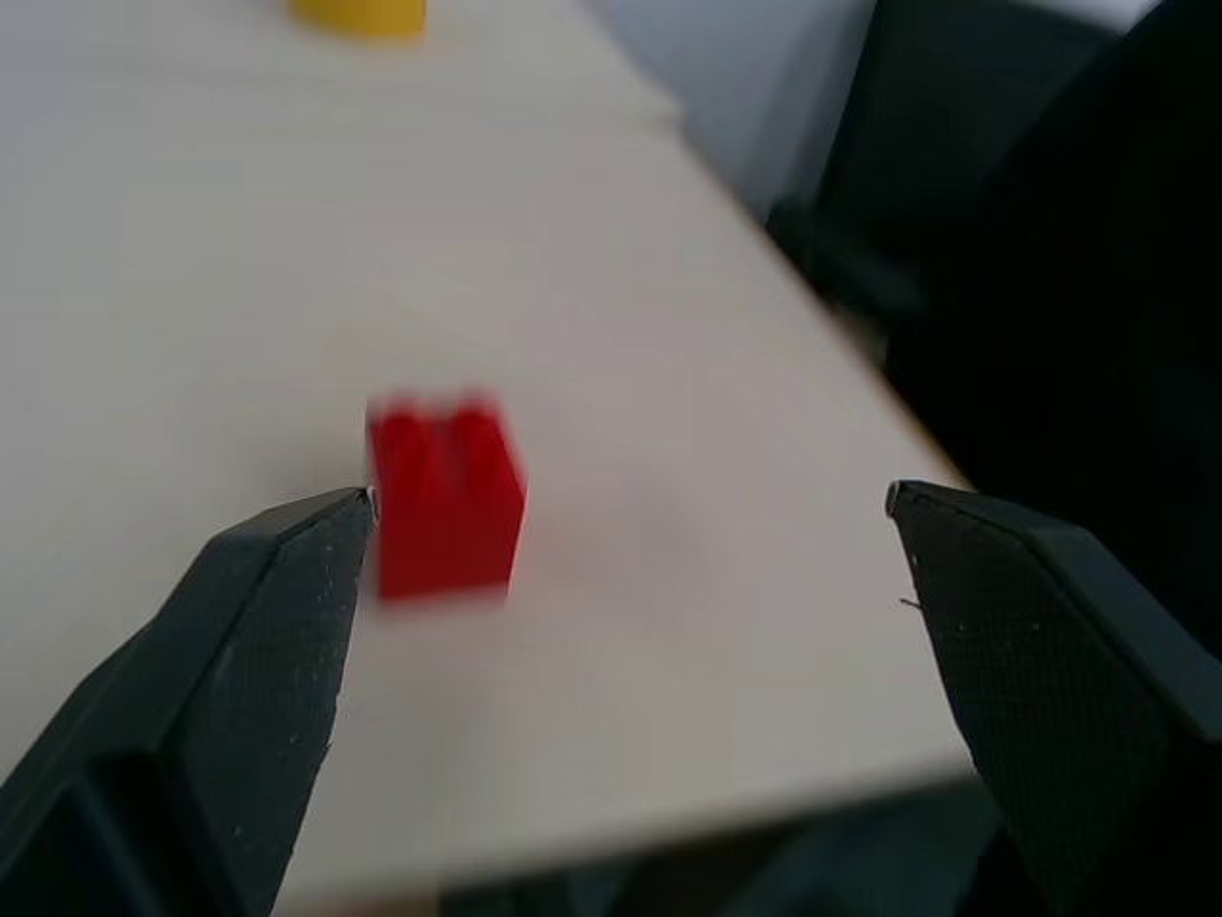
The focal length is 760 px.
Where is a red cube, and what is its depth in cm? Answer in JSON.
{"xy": [451, 495], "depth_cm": 15.3}
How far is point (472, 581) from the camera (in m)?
0.172
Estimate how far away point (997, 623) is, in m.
0.078
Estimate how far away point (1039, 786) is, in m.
0.071
